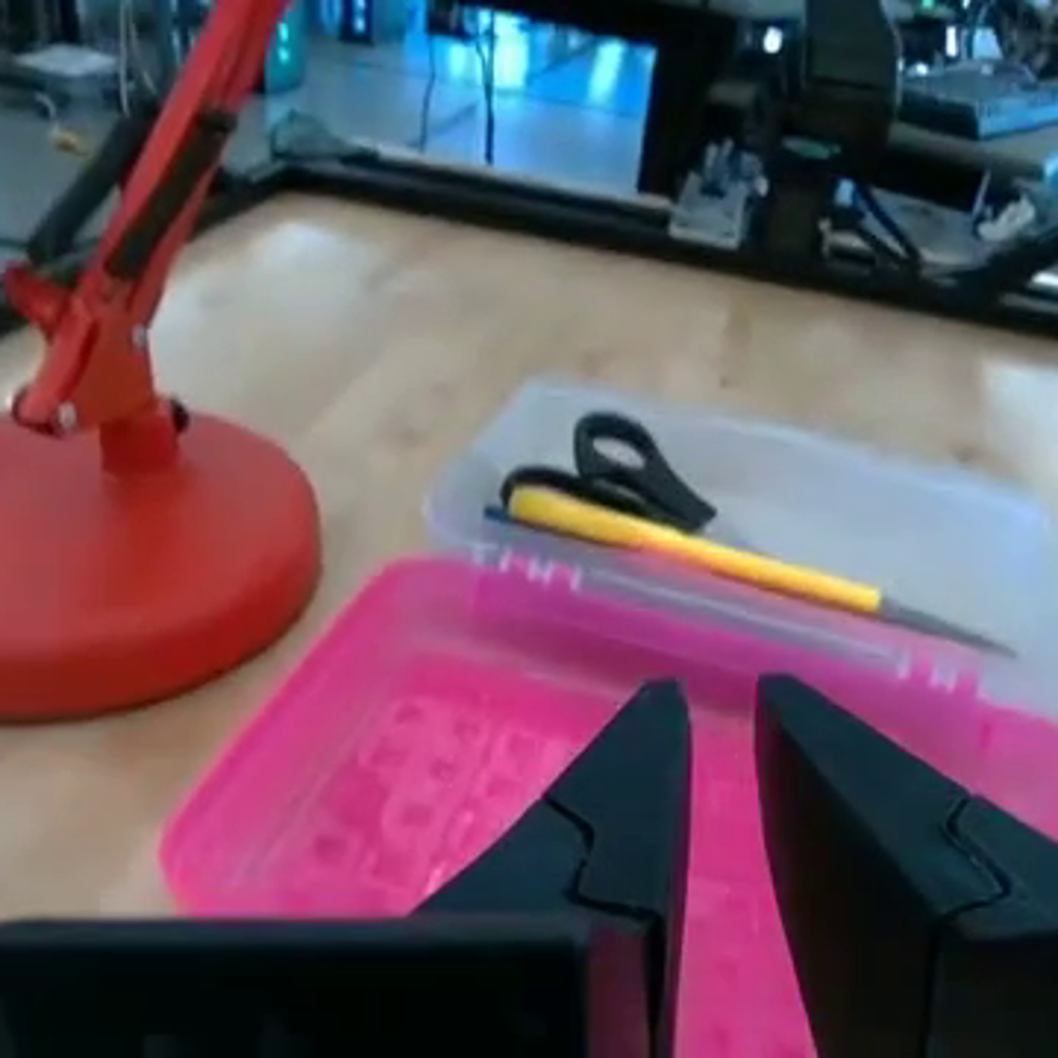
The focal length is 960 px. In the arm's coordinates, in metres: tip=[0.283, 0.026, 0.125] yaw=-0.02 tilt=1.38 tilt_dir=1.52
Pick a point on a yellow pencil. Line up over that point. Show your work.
Yellow pencil: pixel (689, 551)
Spot straight below the gripper: below the picture
Offset right in the picture: about 0.027 m
Offset up in the picture: about 0.201 m
Picture right, in the arm's axes = (cos(yaw), sin(yaw)) = (cos(-0.02), sin(-0.02)) = (1.000, -0.020)
Picture up, in the arm's axes = (-sin(yaw), cos(yaw)) = (0.020, 1.000)
Move = offset right * picture right + offset up * picture up = 0.027 * (1.000, -0.020) + 0.201 * (0.020, 1.000) = (0.031, 0.200) m
New position = tip + move = (0.283, 0.026) + (0.031, 0.200) = (0.314, 0.226) m
Length of the move = sqrt(0.031^2 + 0.200^2) = 0.202 m
Lined up already (within 0.02 m)? 0.202 >= 0.02, so no
